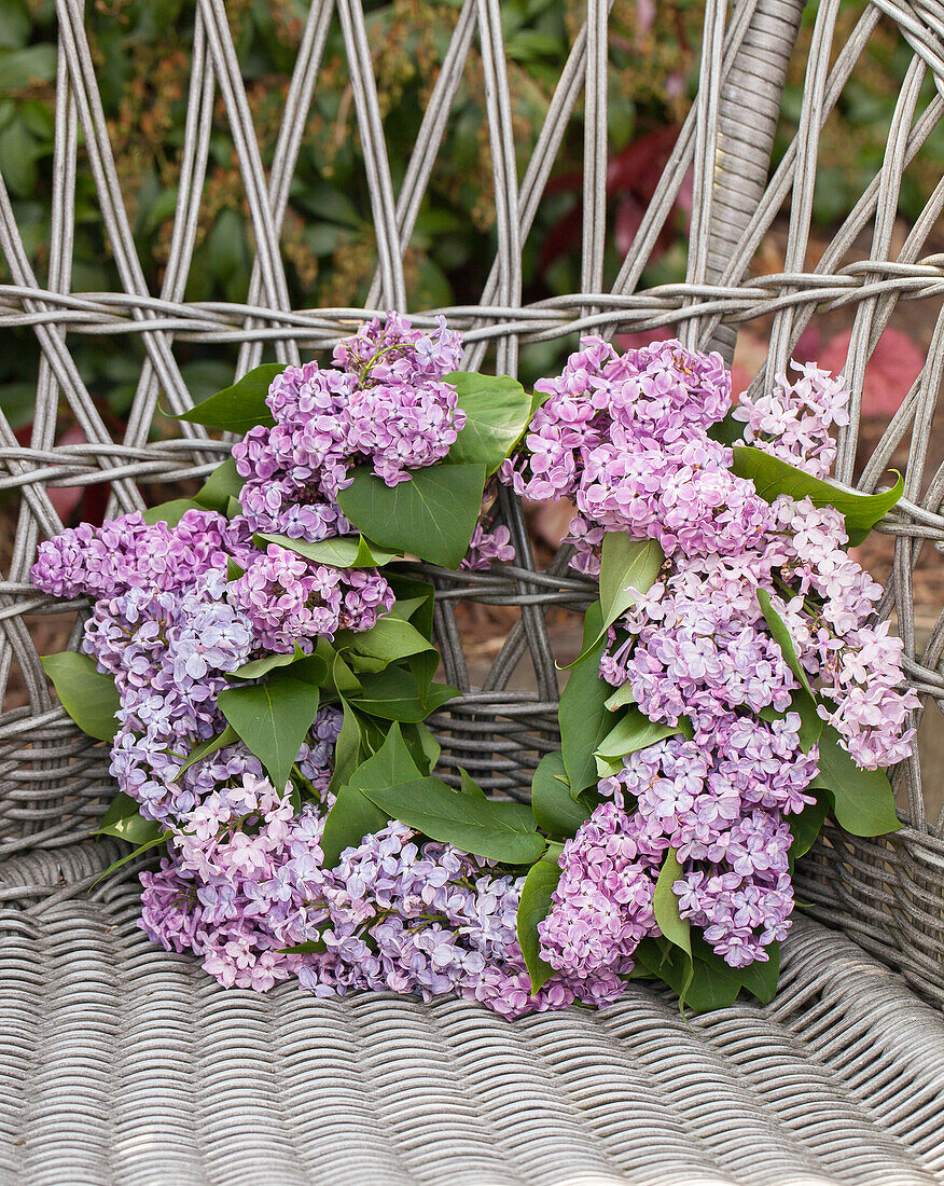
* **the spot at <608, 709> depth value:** 773mm
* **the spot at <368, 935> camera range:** 761mm
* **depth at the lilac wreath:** 799mm
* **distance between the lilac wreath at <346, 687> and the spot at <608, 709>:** 131mm
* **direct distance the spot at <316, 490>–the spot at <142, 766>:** 162mm
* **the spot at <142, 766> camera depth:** 790mm
